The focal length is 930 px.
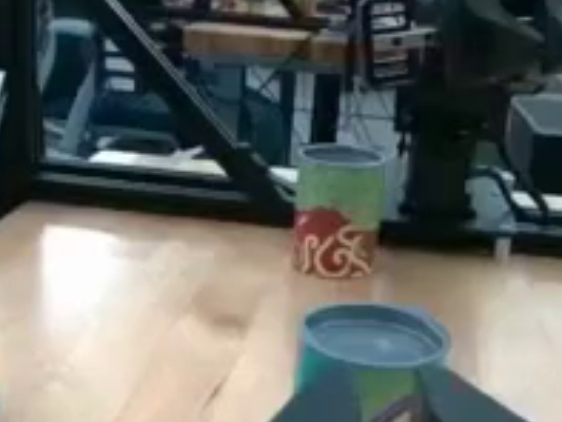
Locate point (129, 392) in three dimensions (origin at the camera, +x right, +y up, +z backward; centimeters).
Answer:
(-8.1, -9.7, -49.0)

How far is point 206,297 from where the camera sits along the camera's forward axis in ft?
2.036

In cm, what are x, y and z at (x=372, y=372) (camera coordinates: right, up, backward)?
(3.5, -6.2, -35.3)

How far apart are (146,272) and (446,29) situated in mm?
264

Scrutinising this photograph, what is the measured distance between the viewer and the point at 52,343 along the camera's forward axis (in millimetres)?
541

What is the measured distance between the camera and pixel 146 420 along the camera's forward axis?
46.2 centimetres

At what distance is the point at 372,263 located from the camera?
0.692 metres

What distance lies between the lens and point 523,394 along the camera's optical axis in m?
0.513

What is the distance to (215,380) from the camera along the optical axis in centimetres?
51.0

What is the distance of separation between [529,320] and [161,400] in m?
0.267

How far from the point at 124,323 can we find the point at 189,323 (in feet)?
0.133

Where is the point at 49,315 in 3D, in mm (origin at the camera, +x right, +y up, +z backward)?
(-144, -66, -576)

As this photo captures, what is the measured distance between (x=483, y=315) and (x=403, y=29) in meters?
0.197

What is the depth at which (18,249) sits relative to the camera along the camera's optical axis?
2.239ft

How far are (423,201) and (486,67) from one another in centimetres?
22.2

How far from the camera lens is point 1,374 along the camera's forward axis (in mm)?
500

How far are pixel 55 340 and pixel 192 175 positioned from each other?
30.2cm

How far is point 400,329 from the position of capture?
394 mm
